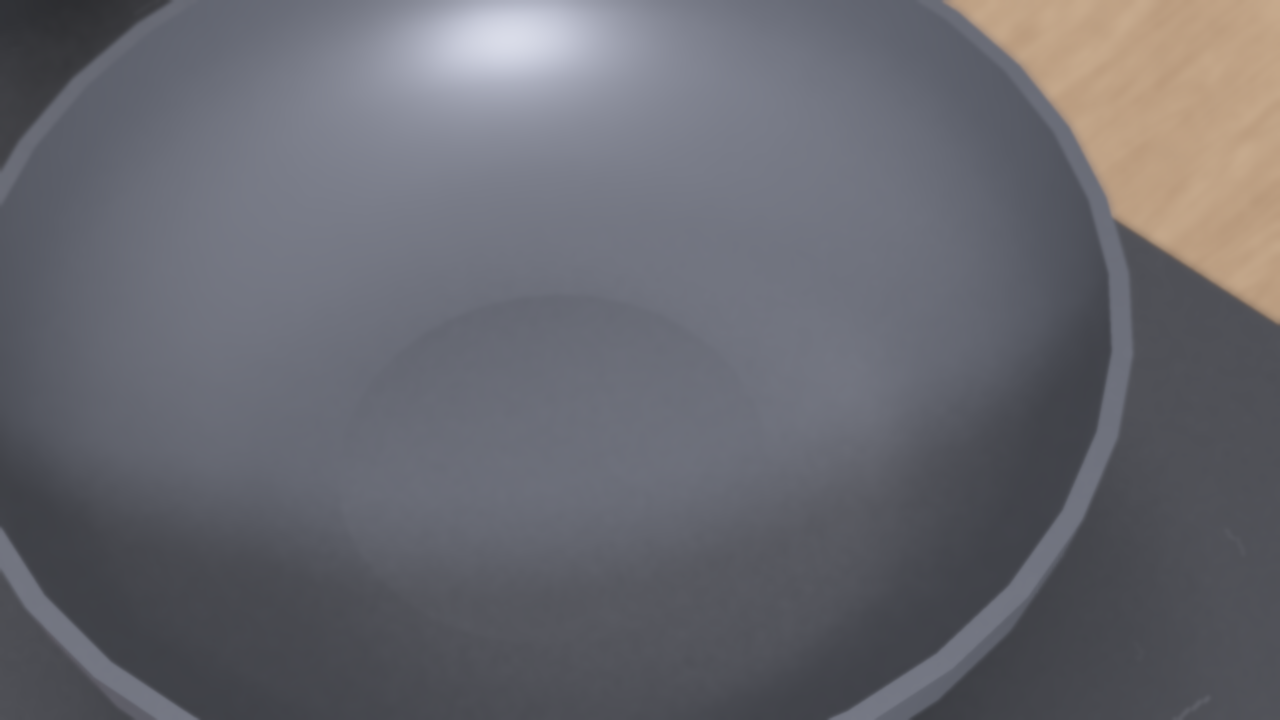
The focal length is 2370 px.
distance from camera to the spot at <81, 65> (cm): 45.5
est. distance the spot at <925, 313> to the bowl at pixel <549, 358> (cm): 6.4
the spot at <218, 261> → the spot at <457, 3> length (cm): 6.2
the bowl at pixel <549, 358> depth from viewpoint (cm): 40.3
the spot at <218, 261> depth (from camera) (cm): 40.2
